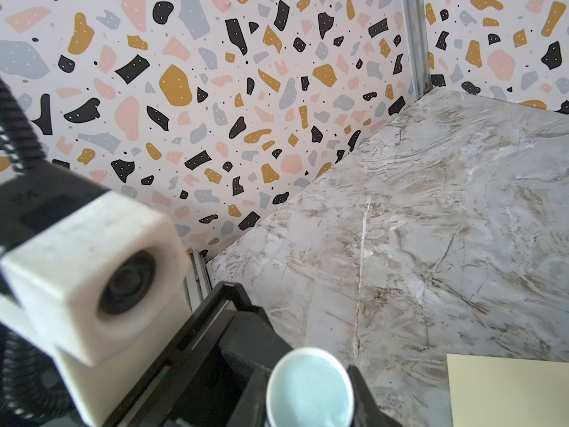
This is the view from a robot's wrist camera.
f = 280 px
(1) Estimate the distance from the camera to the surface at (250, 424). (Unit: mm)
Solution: 70
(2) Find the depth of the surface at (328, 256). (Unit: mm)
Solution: 508
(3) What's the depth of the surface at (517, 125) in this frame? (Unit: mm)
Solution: 500
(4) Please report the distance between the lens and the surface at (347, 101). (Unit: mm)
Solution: 700
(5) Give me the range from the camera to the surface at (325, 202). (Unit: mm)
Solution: 605
